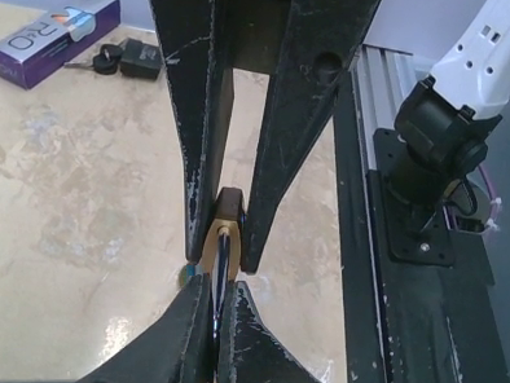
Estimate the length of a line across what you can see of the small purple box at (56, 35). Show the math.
True span ≈ 6.1 cm
Edge pixels: (44, 15), (71, 58)
Span in pixels = √((71 - 44)² + (58 - 15)²) = 51 px
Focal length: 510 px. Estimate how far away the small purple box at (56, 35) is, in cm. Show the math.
Depth = focal length × true span / span in pixels = 510 × 6.1 / 51 = 61.0 cm
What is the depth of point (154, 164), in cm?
55.7
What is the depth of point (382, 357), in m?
0.461
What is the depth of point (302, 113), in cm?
14.4
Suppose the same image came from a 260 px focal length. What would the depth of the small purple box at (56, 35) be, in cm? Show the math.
Depth = focal length × true span / span in pixels = 260 × 6.1 / 51 = 31.1 cm
